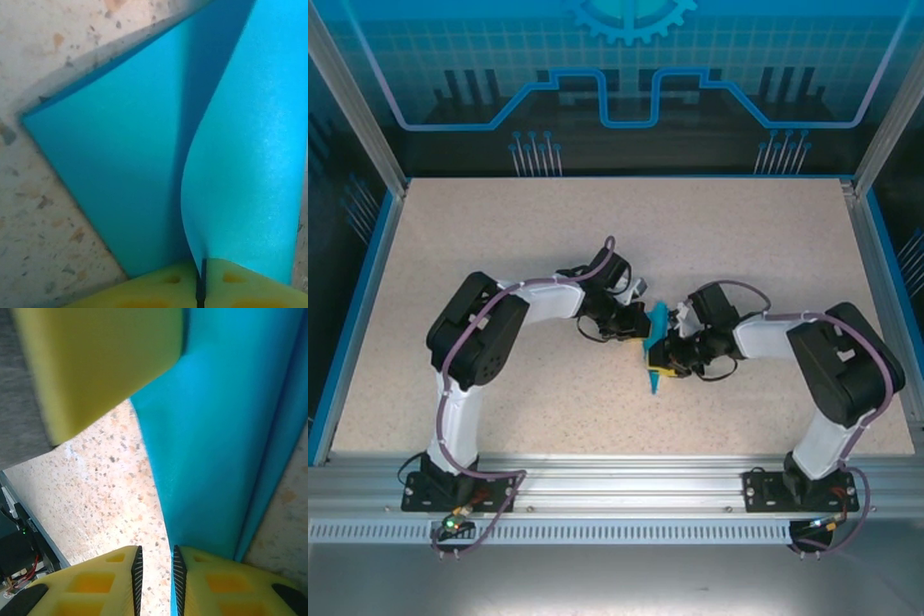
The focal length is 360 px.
- the paper at (251,134) offset from gripper (L/R): Right by 1.1 centimetres
- the paper at (251,134) height off gripper centerline, wrist view: Up by 3.7 centimetres
- fingertip plane to the paper at (251,134): 0.7 centimetres
